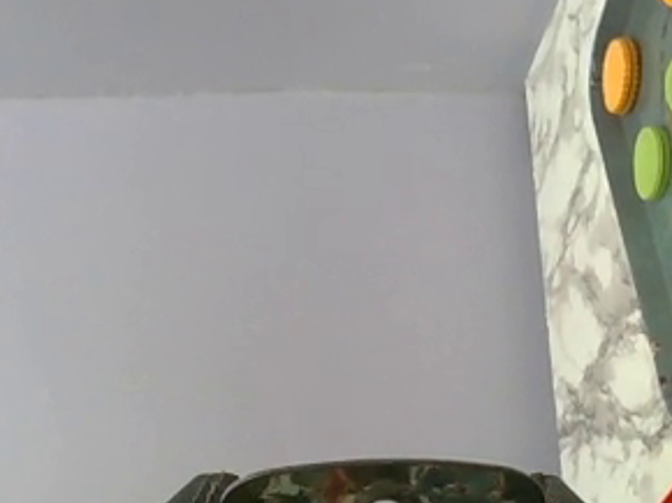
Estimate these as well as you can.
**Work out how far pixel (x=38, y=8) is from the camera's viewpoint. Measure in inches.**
Maybe 33.4 in.

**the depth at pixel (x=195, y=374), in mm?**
That's 850 mm.

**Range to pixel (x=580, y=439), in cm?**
It's about 72.0 cm away.

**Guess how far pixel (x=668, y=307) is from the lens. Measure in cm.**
It's 52.9 cm away.

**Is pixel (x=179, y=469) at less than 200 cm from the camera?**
yes

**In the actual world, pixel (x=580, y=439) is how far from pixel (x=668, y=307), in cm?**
Around 22.5 cm.

